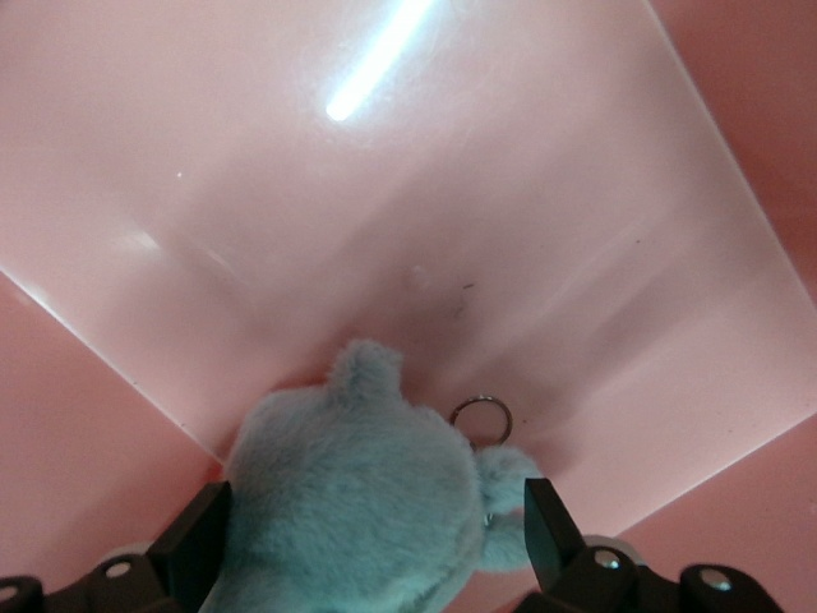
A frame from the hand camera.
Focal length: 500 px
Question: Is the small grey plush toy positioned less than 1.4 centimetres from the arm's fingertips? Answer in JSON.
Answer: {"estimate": false}

